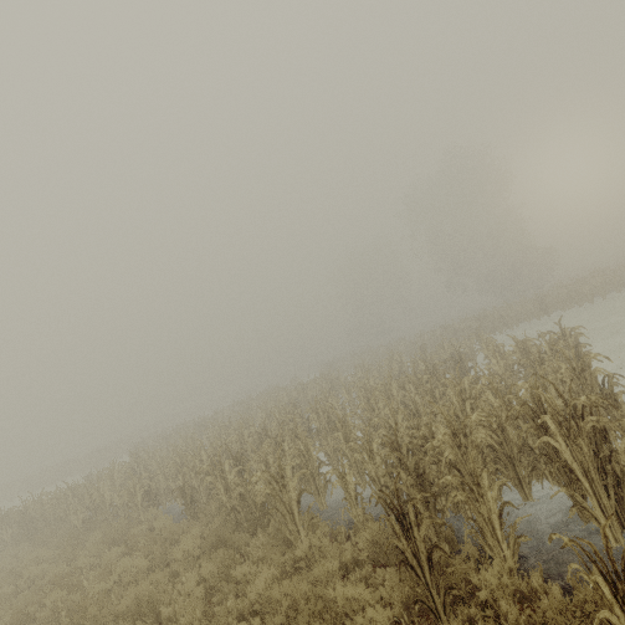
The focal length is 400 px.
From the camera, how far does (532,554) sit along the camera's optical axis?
579cm

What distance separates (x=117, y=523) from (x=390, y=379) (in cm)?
986

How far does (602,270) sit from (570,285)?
487cm

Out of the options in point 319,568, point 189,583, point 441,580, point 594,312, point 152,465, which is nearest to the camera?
point 441,580

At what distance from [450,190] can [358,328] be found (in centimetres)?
2647

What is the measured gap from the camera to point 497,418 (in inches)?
284

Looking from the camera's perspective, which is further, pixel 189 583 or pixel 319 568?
pixel 189 583

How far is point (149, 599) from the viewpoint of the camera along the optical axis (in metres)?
7.38

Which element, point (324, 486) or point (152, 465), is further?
point (152, 465)

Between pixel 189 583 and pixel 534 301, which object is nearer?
pixel 189 583

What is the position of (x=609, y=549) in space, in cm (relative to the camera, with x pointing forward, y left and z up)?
(318, -217, -173)

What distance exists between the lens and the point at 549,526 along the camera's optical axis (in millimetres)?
6296

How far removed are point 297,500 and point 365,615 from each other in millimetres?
2984

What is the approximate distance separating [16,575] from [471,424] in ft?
45.5

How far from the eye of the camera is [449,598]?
4799 millimetres

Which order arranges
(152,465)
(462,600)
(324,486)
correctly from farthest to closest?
1. (152,465)
2. (324,486)
3. (462,600)

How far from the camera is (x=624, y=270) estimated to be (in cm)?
2877

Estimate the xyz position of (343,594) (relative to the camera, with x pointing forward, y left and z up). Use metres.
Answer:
(5.52, -0.39, -3.68)

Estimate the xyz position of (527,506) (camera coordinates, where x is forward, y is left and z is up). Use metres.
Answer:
(7.04, -3.54, -3.18)

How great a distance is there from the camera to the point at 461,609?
4.80m
